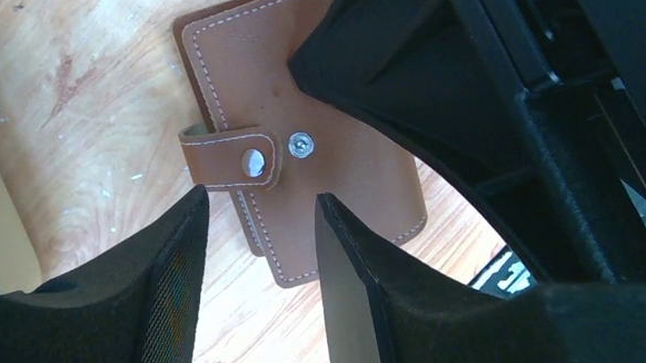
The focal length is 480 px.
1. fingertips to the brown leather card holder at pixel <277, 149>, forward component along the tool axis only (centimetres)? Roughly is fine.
Approx. 2 centimetres.
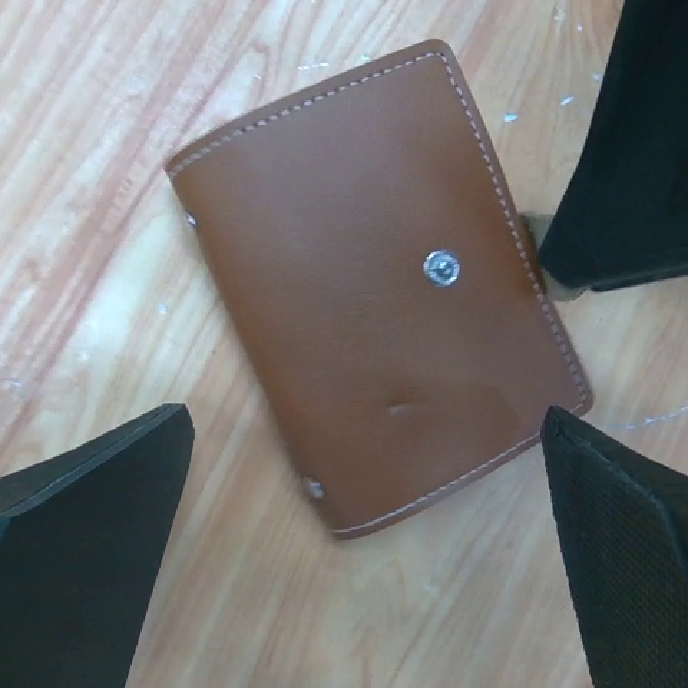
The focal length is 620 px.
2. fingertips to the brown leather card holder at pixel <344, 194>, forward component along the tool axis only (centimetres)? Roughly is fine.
Approx. 5 centimetres.
